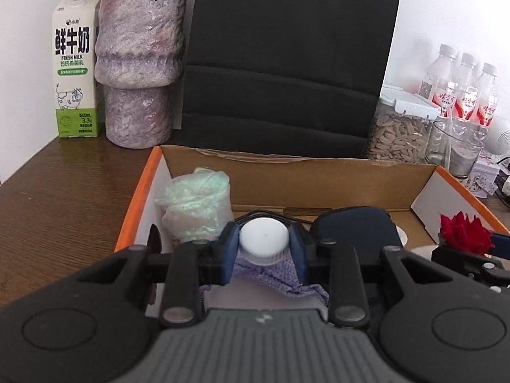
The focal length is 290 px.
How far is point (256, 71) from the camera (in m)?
0.360
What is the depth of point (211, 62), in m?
0.353
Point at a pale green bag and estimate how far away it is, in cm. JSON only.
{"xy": [195, 202], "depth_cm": 20.8}
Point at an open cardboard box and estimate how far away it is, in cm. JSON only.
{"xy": [295, 175], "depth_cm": 30.3}
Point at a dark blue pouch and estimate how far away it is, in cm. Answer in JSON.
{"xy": [358, 222], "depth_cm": 20.0}
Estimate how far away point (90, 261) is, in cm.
21.4
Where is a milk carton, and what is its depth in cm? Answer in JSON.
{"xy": [73, 70], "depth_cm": 35.9}
